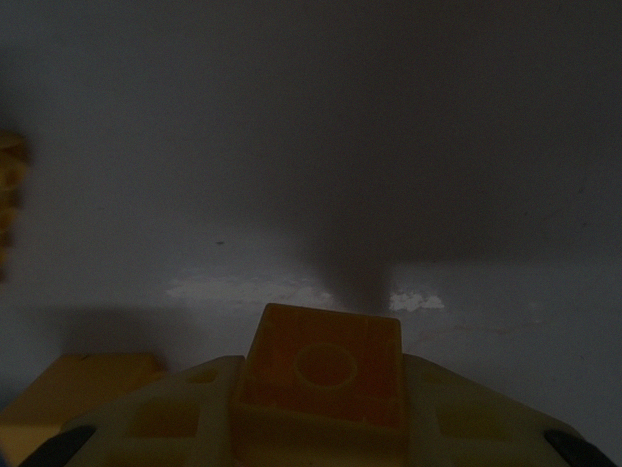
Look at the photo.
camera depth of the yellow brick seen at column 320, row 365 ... 85 mm
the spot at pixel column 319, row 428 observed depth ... 72 mm
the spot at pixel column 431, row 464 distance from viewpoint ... 56 mm
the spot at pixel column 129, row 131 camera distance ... 114 mm
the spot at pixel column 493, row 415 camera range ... 68 mm
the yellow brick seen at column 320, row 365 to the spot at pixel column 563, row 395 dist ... 84 mm
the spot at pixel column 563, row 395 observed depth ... 124 mm
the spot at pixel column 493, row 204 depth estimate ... 105 mm
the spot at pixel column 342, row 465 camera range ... 74 mm
